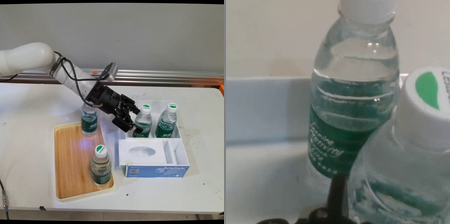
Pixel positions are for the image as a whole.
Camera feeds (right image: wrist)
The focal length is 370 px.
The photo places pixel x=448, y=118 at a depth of 5.4 in.
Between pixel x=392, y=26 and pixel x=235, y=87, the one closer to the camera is pixel x=235, y=87.
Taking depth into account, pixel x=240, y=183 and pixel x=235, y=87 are 3.2 in apart.
